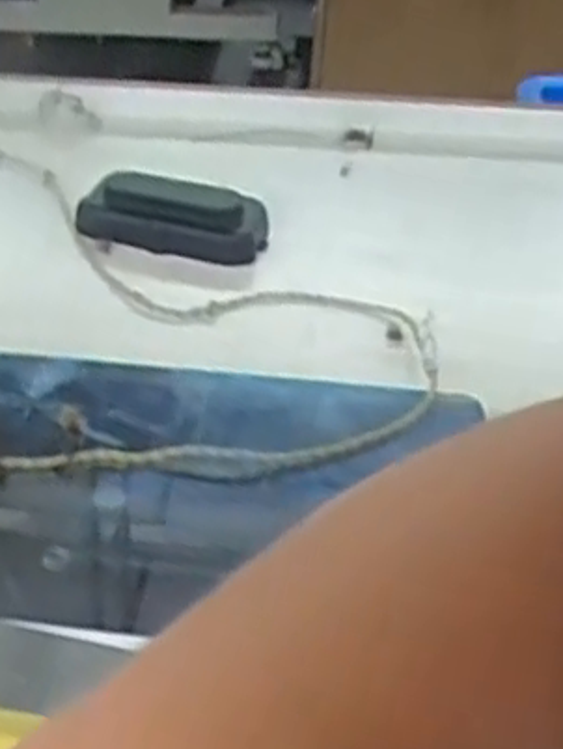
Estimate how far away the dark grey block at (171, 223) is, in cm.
62.5
